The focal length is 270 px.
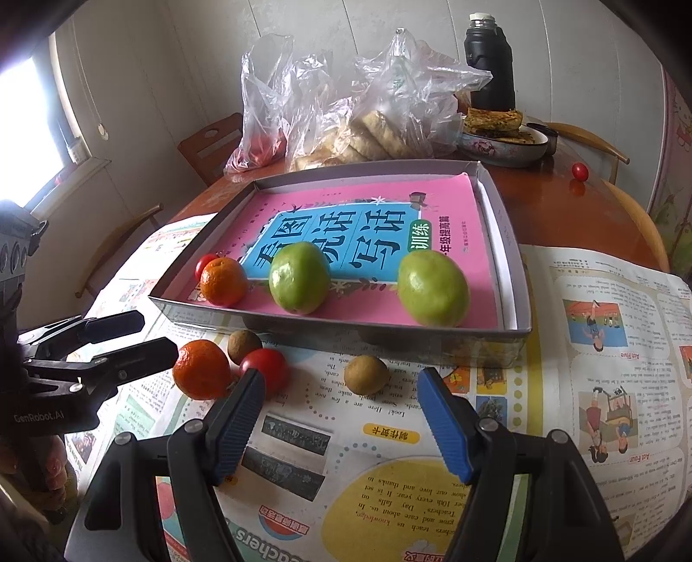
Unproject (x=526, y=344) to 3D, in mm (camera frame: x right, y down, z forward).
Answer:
(120, 28, 143)

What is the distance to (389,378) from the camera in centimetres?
14.3

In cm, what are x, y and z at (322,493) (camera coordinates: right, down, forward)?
(-1.1, 10.1, 11.4)

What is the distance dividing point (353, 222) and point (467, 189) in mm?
128

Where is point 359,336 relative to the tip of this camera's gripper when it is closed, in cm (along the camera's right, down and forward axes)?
(0.8, -1.7, 1.7)

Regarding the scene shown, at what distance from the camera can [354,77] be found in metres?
0.340

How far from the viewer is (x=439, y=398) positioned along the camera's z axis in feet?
0.299

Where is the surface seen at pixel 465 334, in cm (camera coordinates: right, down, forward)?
(5.9, 1.6, 11.9)

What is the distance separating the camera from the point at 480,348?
125mm

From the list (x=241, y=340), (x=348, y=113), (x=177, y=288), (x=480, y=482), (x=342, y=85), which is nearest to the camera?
(x=480, y=482)

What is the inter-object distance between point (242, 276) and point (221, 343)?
5.8cm

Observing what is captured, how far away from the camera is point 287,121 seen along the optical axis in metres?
0.443

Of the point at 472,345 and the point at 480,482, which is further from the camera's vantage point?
the point at 472,345

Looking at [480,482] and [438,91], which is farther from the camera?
[438,91]

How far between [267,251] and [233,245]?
2.25 inches

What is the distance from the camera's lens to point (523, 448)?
6.2 cm

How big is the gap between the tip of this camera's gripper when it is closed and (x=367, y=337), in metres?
0.025

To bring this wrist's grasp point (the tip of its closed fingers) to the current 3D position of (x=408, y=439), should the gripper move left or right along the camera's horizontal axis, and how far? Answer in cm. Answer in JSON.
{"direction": "right", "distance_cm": 3.4}

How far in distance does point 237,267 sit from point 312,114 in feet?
0.830

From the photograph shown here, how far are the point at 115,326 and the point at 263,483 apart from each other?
16.3 cm

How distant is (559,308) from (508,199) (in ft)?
0.542

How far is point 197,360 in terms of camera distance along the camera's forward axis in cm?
14.5

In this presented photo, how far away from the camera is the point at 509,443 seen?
6.1 centimetres

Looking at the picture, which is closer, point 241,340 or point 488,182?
point 241,340

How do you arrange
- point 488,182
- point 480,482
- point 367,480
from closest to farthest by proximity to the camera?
point 480,482, point 367,480, point 488,182

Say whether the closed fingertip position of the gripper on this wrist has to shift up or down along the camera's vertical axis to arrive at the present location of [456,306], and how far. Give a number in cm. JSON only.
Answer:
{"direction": "up", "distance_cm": 3.4}

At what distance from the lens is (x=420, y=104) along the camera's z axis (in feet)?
0.884
